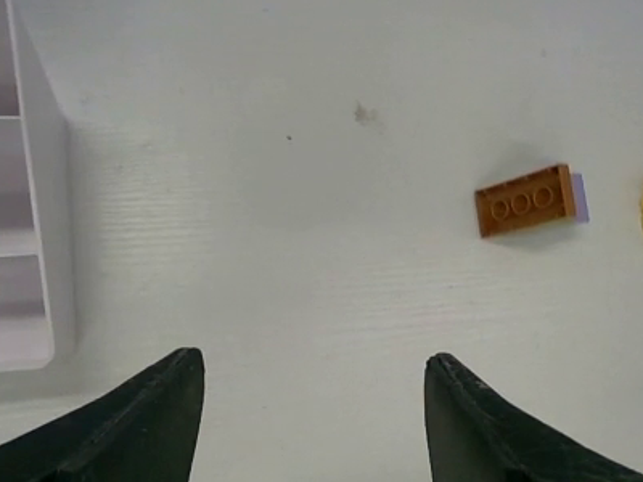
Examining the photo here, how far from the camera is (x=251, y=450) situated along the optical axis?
35.1 centimetres

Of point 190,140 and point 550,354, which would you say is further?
point 550,354

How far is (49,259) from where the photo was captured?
0.890ft

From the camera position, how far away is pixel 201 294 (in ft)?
1.182

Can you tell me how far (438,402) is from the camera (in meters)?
0.127

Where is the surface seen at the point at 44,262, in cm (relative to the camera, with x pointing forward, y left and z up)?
(26.2, 11.5, -0.9)

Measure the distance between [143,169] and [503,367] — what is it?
25.1 cm

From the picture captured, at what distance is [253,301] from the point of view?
36.6cm

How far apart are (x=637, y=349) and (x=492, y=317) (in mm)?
109

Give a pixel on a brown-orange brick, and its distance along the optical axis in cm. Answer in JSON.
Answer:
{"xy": [528, 201], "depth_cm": 38.2}

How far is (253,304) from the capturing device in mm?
366

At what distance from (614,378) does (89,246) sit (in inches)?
13.45

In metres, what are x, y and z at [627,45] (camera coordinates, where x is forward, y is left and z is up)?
(0.455, -0.219, 0.140)

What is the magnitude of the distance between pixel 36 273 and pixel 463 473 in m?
0.300

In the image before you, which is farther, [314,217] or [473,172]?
[473,172]

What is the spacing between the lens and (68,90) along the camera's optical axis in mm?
364

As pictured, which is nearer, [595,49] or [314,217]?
[314,217]

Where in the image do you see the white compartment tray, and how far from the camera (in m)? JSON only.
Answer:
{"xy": [42, 187], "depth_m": 0.272}

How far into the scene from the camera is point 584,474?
7.4 centimetres
